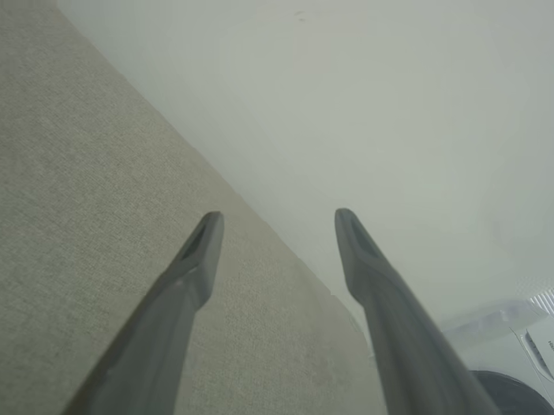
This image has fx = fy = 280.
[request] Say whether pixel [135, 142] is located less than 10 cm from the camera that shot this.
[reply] Nope.
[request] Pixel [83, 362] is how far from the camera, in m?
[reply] 0.171 m.
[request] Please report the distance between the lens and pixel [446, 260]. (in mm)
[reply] 896 mm.
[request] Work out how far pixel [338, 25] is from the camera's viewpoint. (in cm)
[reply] 50.5 cm.
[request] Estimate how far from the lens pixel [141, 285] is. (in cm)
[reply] 22.7 cm.
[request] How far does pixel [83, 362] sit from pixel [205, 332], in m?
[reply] 0.103 m.
